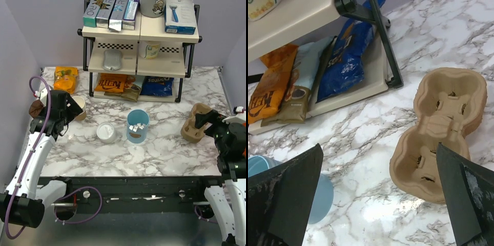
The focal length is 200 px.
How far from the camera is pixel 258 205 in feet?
0.26

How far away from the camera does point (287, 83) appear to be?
0.60 metres

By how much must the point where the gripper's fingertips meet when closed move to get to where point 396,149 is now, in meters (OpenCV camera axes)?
(0.034, 0.021, 0.163)

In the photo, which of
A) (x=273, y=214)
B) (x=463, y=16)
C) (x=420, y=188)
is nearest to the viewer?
(x=273, y=214)

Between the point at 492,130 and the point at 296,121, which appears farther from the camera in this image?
the point at 296,121

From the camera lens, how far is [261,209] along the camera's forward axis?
81 millimetres

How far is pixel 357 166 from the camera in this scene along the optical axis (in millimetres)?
435

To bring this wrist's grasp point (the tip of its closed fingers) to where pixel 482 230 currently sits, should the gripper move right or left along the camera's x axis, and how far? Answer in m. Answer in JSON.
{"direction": "right", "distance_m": 0.038}

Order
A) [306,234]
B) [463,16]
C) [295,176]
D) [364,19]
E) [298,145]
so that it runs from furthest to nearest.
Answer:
1. [298,145]
2. [463,16]
3. [306,234]
4. [364,19]
5. [295,176]

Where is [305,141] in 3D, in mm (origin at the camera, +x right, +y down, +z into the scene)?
(-172, 49, 542)

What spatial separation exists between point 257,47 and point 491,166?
1.441ft

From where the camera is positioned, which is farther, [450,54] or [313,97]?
[313,97]

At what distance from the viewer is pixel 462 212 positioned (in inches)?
3.73

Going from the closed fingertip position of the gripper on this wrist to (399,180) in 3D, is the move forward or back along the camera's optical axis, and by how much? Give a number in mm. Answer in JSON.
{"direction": "forward", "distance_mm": 142}

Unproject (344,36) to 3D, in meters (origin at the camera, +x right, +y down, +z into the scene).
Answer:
(-0.073, -0.242, 0.567)

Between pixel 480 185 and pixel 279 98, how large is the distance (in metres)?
0.57

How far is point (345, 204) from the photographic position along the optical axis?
16.23 inches

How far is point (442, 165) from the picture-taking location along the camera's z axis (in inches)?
5.14

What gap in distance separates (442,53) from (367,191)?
1.132ft

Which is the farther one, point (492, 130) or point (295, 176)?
point (492, 130)

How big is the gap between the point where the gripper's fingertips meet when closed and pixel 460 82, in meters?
0.24

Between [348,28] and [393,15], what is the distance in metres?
0.14

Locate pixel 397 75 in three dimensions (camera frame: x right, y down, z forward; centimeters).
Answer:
(6.0, -10.7, 44.9)

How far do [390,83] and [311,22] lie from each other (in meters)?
0.21

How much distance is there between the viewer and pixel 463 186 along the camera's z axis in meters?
0.09

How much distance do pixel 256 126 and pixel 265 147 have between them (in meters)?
0.07

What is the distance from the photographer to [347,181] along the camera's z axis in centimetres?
43.2
